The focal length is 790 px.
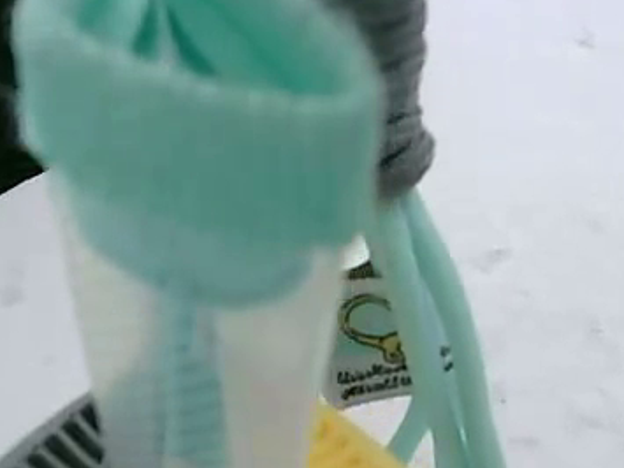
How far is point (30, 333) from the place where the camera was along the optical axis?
0.357 m

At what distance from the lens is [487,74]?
0.504 metres

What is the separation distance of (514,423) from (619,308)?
0.241 ft

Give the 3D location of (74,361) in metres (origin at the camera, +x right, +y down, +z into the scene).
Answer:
(-0.103, 0.056, 0.337)

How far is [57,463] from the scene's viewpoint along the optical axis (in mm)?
100

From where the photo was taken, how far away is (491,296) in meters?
0.339

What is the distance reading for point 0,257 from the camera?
0.411 m

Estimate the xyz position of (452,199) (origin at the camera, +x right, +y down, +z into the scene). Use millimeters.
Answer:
(69, -17, 400)

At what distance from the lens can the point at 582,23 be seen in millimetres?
543

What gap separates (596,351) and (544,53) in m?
0.263

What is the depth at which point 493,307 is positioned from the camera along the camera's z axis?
333 millimetres

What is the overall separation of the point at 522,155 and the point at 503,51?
129 mm

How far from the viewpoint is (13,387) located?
12.94 inches

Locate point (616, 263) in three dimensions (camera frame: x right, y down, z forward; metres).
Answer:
(0.125, 0.012, 0.346)

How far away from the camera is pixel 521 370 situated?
0.995ft
